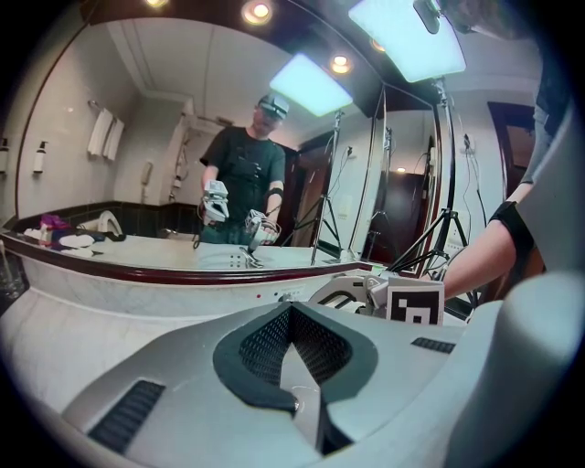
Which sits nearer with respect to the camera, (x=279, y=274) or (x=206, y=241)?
(x=279, y=274)

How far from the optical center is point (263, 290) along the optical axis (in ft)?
1.16

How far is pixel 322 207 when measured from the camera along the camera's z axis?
2.506 ft

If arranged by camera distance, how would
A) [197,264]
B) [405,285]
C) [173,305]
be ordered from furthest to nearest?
1. [197,264]
2. [173,305]
3. [405,285]

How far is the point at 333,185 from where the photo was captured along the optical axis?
1.08 meters

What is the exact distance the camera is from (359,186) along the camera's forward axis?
920mm

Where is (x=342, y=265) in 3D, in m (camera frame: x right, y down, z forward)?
(0.205, 0.133, 0.519)

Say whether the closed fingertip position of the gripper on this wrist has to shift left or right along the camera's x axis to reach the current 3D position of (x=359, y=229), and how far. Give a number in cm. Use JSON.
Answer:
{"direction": "right", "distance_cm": 47.6}

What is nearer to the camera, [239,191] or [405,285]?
[405,285]

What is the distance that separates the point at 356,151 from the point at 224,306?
1246mm

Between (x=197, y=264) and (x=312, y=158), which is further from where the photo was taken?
(x=312, y=158)

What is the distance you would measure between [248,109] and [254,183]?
125.3cm

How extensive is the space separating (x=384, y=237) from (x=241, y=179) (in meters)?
0.96

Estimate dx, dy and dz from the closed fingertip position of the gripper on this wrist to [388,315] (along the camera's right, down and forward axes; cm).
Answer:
(10.0, 3.9, 0.9)

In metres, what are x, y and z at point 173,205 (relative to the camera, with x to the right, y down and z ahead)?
(-1.698, -0.389, 1.625)

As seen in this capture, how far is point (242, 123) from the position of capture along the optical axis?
153.1 cm

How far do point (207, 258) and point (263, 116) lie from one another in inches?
33.07

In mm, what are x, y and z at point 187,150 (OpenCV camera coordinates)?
(-1439, -1148, 1501)

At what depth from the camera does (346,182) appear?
99.3cm

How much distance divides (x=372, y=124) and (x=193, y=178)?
2.21 metres

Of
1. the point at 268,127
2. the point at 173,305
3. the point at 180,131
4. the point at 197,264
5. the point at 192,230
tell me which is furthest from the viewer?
the point at 192,230

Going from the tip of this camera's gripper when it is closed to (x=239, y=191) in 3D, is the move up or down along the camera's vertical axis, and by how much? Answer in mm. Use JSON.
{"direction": "up", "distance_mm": 301}

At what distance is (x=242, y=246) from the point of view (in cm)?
88.8

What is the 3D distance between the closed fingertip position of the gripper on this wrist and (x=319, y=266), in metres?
0.36

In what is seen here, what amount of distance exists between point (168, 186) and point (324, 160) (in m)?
1.99

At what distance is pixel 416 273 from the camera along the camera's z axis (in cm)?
55.4

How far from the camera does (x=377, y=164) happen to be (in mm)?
813
